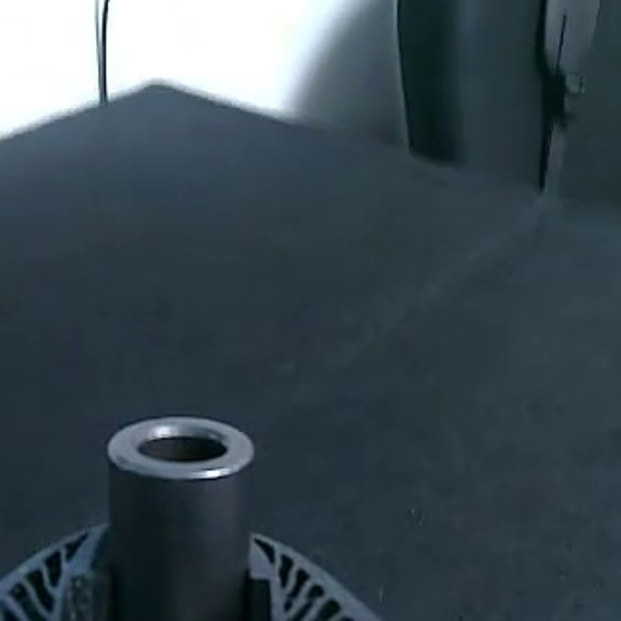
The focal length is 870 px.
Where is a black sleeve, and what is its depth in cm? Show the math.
Pixel: (180, 513)
Edges: (105, 561), (248, 567)
Span in the image = √((248 - 105)² + (567 - 561)²) = 143 px
Physical span ≈ 2.0 cm
Distance from the camera = focal length × physical span / span in the image = 870 × 2.0 / 143 = 12.2 cm
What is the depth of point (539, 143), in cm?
67.6
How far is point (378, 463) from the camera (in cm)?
30.0
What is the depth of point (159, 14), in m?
0.57
